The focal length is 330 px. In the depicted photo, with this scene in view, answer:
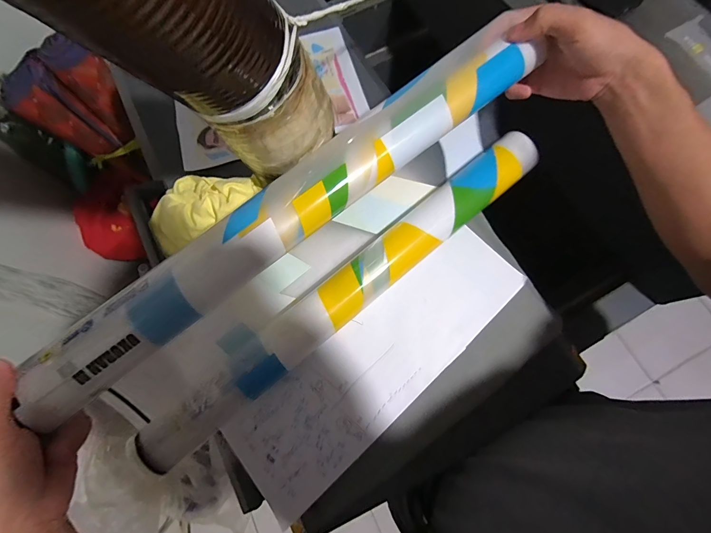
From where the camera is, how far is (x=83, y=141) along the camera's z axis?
0.90 m

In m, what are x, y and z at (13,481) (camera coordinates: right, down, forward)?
(-0.247, 0.155, 0.239)

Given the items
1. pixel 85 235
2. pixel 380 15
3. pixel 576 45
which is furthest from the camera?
pixel 85 235

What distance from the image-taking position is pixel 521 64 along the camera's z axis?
1.106ft

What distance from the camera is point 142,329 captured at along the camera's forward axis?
10.77 inches

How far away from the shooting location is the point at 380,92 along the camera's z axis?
537mm

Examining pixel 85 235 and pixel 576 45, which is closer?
pixel 576 45

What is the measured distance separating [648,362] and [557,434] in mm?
1374

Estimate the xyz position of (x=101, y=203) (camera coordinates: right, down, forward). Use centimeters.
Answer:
(-81.6, -20.2, 106.6)

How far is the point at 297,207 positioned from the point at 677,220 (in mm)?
380

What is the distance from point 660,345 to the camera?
1.26m

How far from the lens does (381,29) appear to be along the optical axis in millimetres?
797

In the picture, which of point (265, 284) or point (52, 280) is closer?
point (265, 284)

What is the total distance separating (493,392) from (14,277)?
110.7 cm

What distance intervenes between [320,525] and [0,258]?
3.262 ft

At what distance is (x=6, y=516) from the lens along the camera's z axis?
0.755 ft

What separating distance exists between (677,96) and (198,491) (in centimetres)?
125.3

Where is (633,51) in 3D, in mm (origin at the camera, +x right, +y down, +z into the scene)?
(262, -203, 312)

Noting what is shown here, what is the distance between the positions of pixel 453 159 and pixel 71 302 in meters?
1.10

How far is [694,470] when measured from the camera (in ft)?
0.68

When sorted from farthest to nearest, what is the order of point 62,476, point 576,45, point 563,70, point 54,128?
point 54,128, point 563,70, point 576,45, point 62,476

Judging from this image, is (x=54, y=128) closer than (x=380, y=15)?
No

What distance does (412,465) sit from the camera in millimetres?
382
